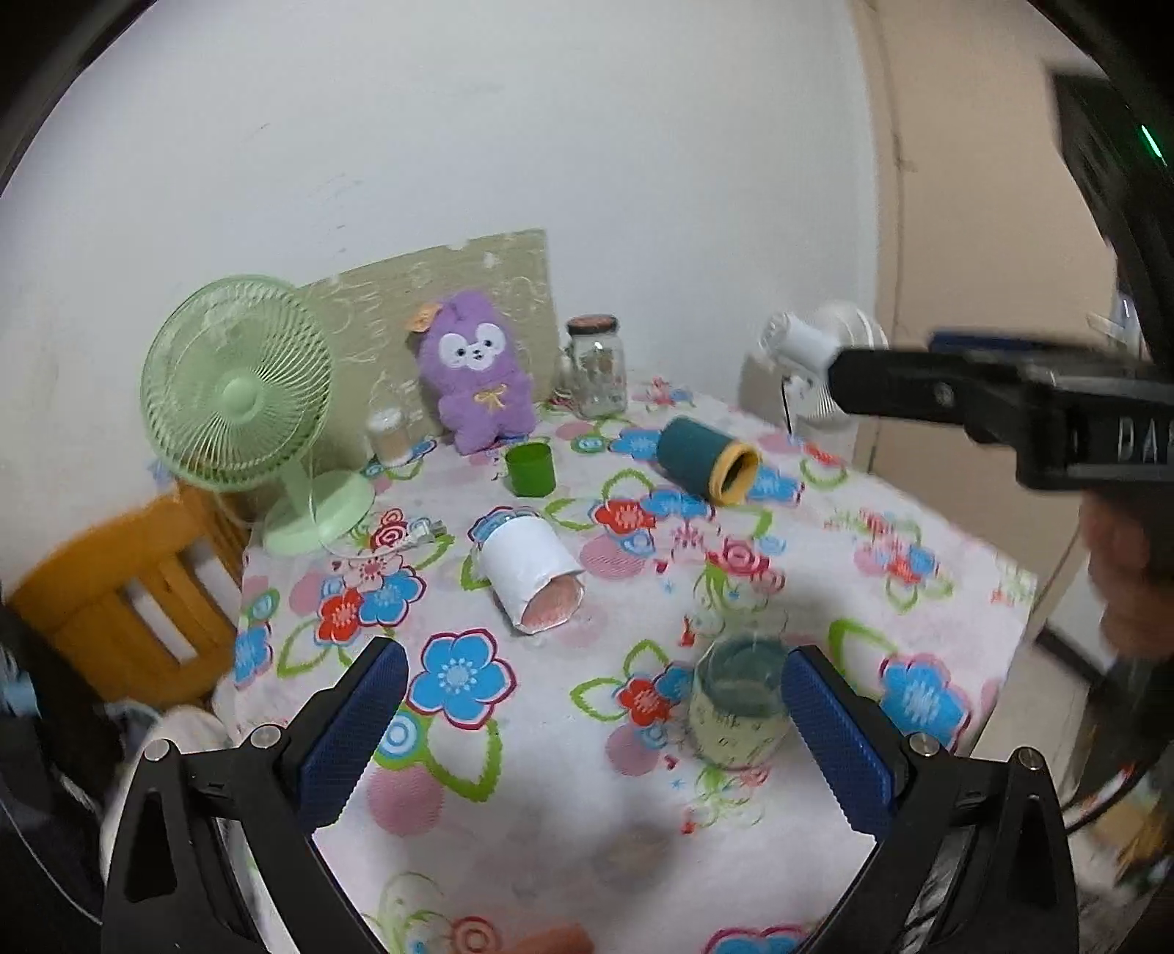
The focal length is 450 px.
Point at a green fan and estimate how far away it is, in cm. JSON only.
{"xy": [239, 382], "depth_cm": 30.2}
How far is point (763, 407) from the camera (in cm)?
107.0
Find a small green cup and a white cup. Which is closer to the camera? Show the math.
Small green cup: pixel (529, 467), depth ~ 47.7 cm
White cup: pixel (529, 571), depth ~ 32.0 cm
Comparison: 32.0 < 47.7
Answer: white cup
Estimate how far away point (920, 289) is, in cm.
89.8
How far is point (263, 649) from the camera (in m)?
0.340
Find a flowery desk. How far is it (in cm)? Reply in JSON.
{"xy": [513, 821], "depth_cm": 22.4}
